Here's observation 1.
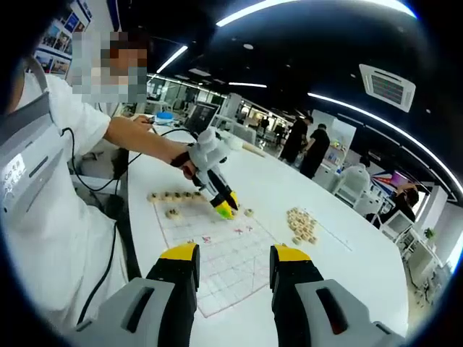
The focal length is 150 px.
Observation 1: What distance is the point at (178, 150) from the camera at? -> About 13.3 in.
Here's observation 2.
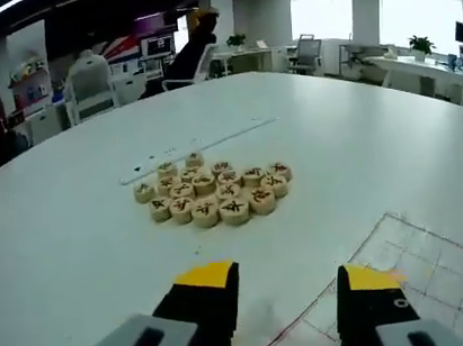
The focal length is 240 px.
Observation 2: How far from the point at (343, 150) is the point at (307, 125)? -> About 4.3 in.
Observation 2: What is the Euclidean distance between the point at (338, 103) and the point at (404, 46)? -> About 169.3 in.
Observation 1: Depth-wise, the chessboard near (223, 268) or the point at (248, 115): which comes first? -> The chessboard near (223, 268).
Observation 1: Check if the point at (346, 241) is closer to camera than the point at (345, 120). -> Yes.
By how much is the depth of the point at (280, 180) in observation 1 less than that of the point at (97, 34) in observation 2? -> 144.2 in.
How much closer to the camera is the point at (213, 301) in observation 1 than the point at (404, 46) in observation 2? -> 110.8 in.
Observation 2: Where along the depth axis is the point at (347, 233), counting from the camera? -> About 6.9 in.
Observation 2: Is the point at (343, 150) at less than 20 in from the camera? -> Yes.
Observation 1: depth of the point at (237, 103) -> About 197.2 in.
